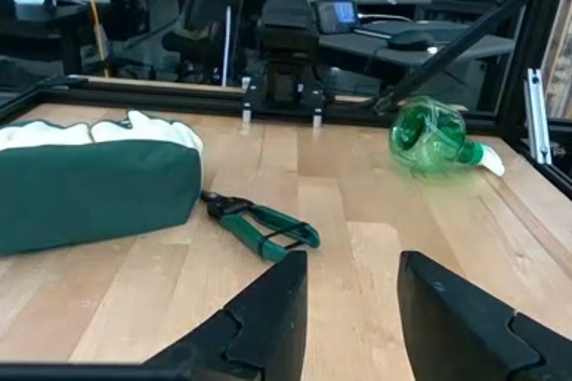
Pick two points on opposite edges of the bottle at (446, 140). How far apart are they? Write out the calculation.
True size ≈ 8.4 cm
Endpoints: (446, 172), (447, 106)
Apparent size = √((447 − 446)² + (172 − 106)²) = 66 px
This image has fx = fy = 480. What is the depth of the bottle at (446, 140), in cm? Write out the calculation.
Distance = focal length × true size ÷ apparent size = 480 × 8.4 ÷ 66 = 61.1 cm
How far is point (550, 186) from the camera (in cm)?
61.3
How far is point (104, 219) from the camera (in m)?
0.396
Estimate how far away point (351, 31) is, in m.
1.168
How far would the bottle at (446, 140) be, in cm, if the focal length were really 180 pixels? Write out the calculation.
Distance = focal length × true size ÷ apparent size = 180 × 8.4 ÷ 66 = 22.9 cm
